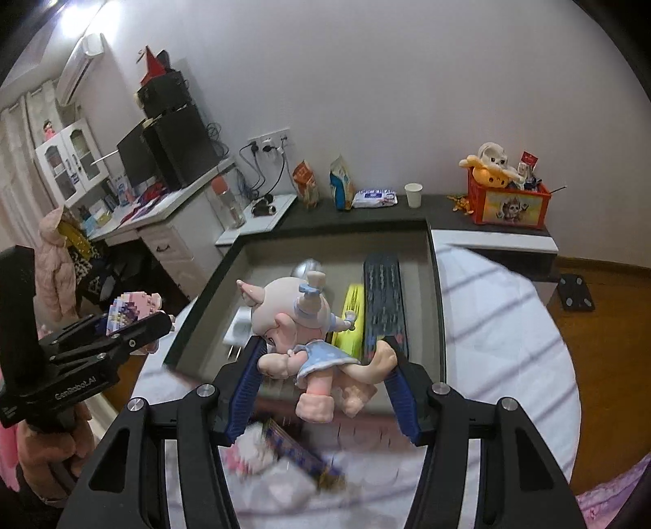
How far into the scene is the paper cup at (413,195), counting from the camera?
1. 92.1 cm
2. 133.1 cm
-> 1
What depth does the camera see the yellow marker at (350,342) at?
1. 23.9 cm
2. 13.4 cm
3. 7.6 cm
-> 1
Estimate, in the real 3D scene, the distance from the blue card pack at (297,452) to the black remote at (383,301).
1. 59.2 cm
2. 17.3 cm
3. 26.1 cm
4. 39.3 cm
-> 2
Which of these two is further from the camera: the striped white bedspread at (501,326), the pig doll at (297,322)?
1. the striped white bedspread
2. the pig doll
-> 1
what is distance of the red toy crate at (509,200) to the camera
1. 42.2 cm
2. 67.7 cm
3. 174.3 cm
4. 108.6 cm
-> 2
